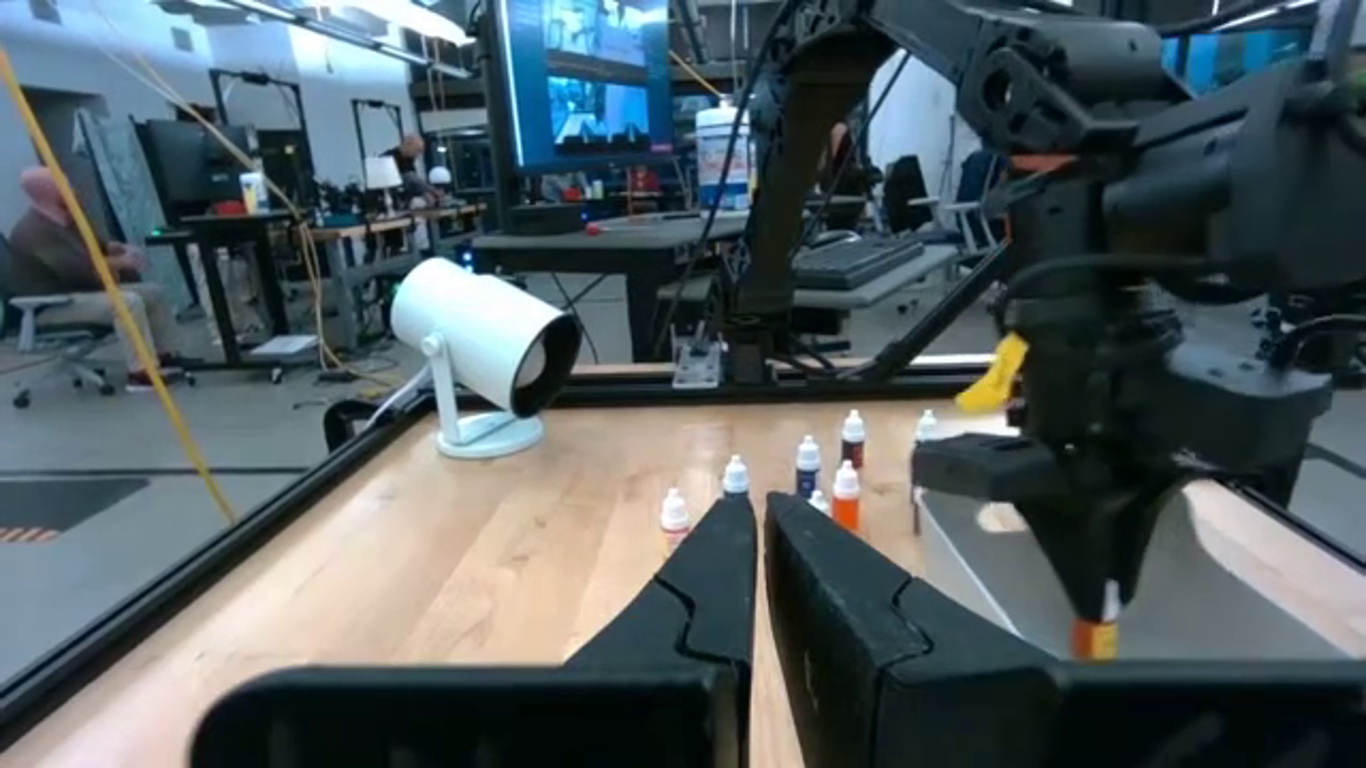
Input: Measured horizontally, which is nearer the right border of the photo: the white cylinder at (487, 344) or the seated person at (48, 237)?
Output: the white cylinder
Input: For someone opposite the camera, to bring the white cylinder at (487, 344) closer to the seated person at (48, 237), should I say move it to your right or left?
Output: right
Input: If this scene were split into depth-ordered layers for compositing, would the layer for the orange-banded bottle at (1093, 632) sit above the layer for the white cylinder at (487, 344)?
Output: yes
Input: Pulled directly away from the camera, would the white cylinder at (487, 344) lead the way ahead of the seated person at (48, 237)?
Output: no
Input: If the photo were a map with north at the top, would the white cylinder at (487, 344) be north of the orange-banded bottle at (1093, 632)?
Output: yes
